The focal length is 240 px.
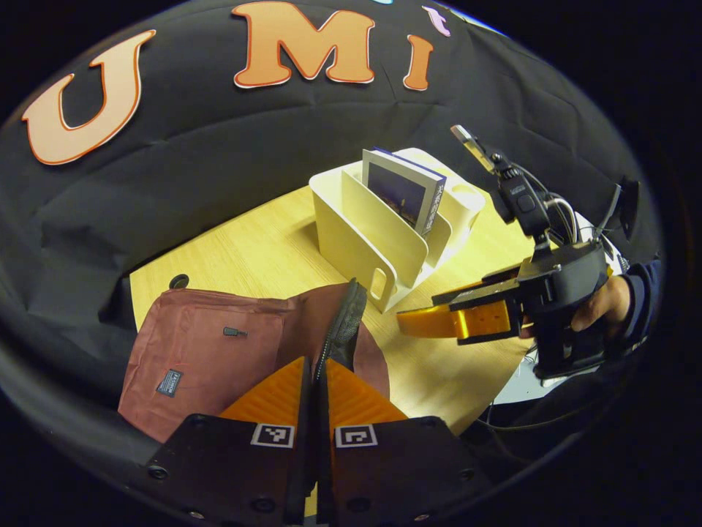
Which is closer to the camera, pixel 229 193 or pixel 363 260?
pixel 363 260

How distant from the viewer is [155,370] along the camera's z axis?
215mm

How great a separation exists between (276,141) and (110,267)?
1.878 ft

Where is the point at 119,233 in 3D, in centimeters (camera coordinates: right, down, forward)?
(-52.1, -8.5, 33.5)

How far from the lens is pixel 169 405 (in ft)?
0.60

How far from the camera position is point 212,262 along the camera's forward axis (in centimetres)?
49.5

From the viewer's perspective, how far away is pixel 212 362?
260 millimetres

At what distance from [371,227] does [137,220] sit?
526 millimetres

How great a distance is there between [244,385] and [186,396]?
0.09m

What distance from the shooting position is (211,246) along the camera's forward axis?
0.53m

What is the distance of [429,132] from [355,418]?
1.18 metres

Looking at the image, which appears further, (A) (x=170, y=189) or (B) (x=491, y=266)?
(B) (x=491, y=266)

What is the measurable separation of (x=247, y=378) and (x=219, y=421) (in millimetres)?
254

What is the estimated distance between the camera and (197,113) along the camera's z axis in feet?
0.91

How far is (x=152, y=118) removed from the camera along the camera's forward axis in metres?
0.22

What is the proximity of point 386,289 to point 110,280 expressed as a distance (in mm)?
674

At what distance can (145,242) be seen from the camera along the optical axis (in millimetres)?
411

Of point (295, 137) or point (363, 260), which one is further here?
point (295, 137)

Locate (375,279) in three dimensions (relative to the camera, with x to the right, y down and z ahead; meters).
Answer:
(0.043, 0.032, 0.404)

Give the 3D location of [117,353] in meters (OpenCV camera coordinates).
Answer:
(-0.499, 0.229, 0.279)

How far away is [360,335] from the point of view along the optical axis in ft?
1.16
